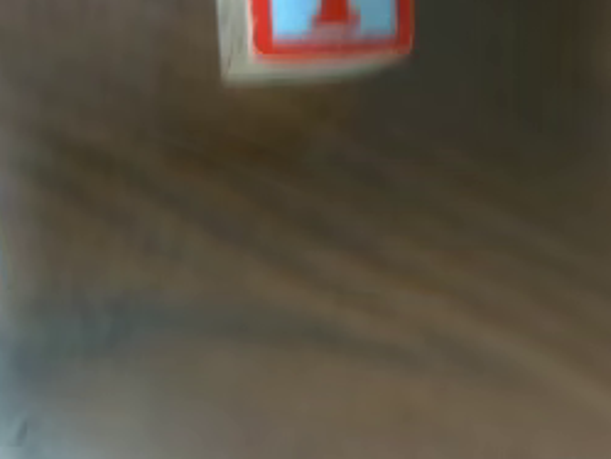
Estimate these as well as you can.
Distance between point x=438, y=104 and point x=538, y=30 please
[a] 0.06 m
[b] 0.03 m
-> b
From this vantage point, how far off is point x=438, y=104?
[a] 0.13 m
[b] 0.09 m
[c] 0.27 m
[d] 0.18 m
-> d
Straight-line distance, point x=312, y=148 to point x=131, y=401?
[a] 0.07 m
[b] 0.14 m
-> a
